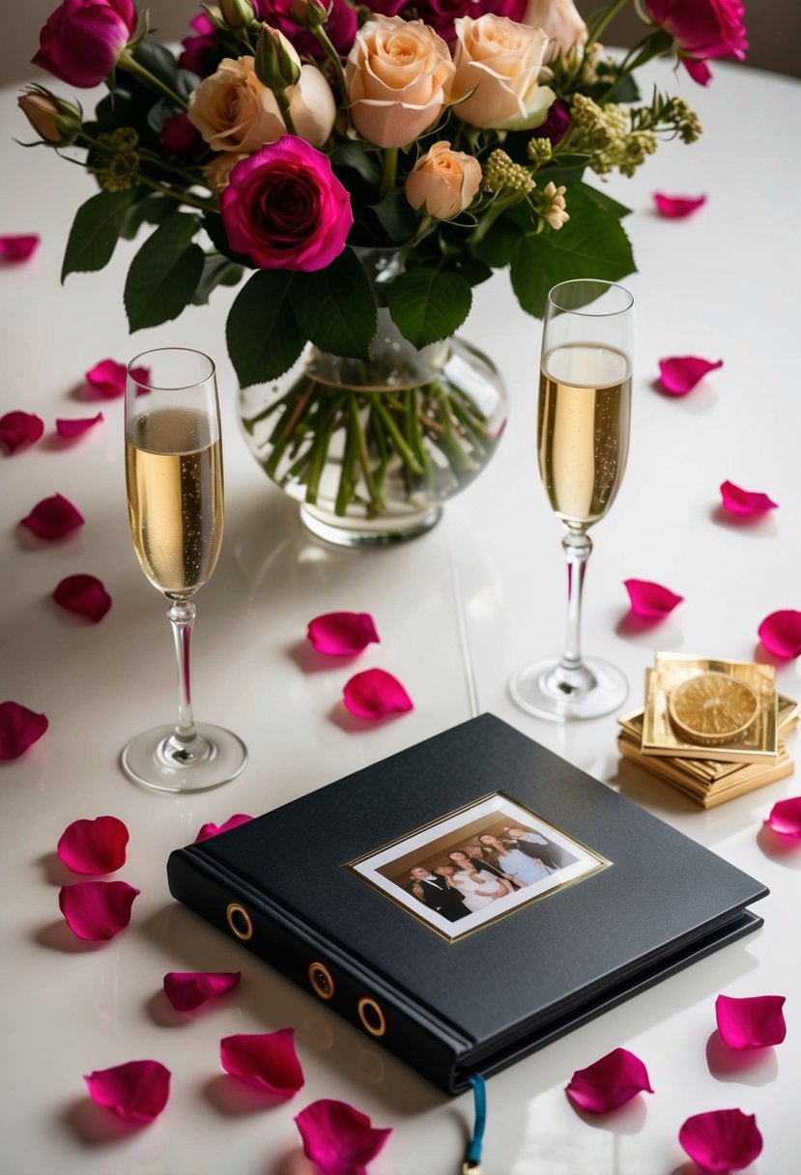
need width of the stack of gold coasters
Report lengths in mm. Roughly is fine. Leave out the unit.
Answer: 84
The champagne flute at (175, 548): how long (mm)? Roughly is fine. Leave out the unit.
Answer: 216
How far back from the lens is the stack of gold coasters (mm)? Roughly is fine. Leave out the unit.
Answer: 1193
